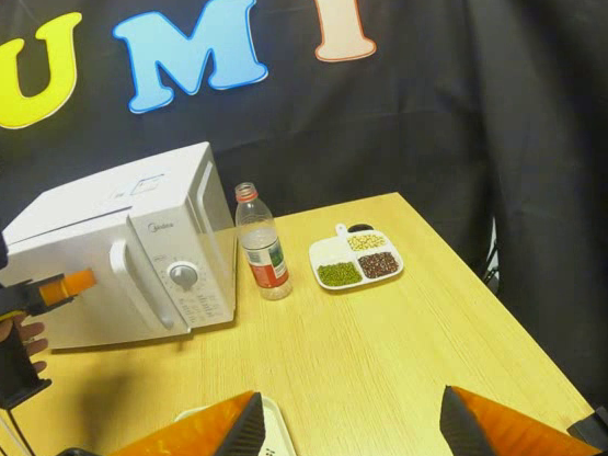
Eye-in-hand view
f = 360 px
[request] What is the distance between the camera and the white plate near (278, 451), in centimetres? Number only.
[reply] 33.1
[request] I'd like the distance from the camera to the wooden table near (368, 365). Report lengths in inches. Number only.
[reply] 16.9
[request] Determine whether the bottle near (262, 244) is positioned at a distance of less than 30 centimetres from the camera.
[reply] no
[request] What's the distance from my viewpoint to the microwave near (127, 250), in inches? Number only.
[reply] 17.1
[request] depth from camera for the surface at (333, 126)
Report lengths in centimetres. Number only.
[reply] 84.1
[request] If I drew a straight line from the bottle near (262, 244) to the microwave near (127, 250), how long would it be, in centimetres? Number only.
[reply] 20.2
